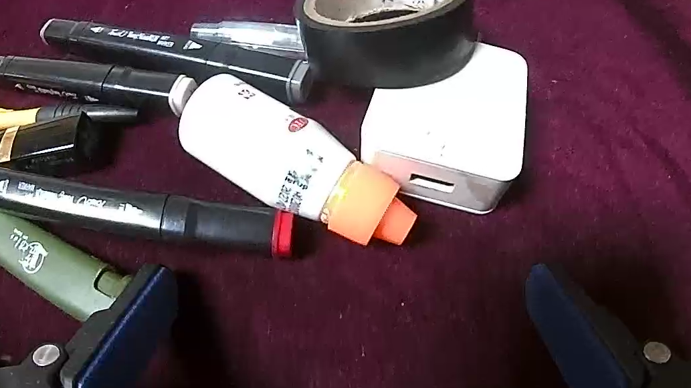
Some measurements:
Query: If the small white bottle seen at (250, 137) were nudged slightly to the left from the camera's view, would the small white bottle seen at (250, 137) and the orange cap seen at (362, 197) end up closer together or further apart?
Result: Further apart
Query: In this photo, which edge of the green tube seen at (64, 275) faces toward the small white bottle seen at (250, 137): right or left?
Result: Right
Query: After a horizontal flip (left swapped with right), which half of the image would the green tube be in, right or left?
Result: Right
